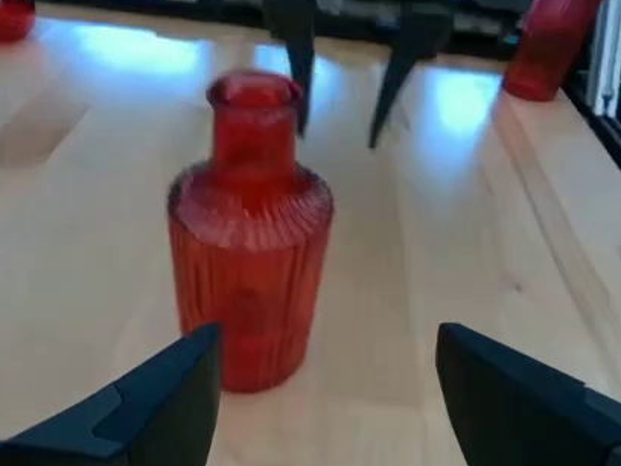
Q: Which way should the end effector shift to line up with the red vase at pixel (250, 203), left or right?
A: It's left for the red vase at pixel (250, 203).
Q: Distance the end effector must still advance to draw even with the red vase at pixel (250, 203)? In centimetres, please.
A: About 5.8 cm.
